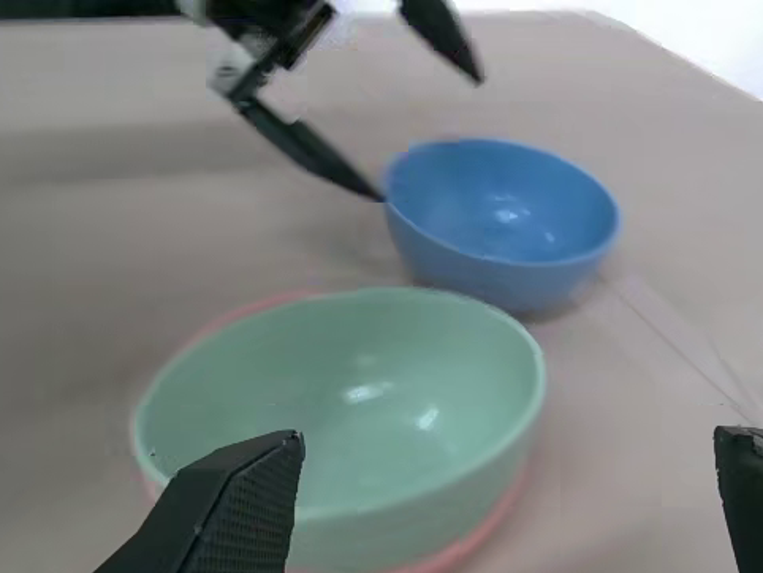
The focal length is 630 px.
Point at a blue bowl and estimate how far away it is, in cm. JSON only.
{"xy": [499, 222], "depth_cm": 39.3}
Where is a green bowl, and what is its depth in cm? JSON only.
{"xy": [412, 388], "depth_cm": 27.9}
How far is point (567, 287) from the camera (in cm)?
33.4
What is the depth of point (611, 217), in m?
0.367
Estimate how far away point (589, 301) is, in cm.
37.7
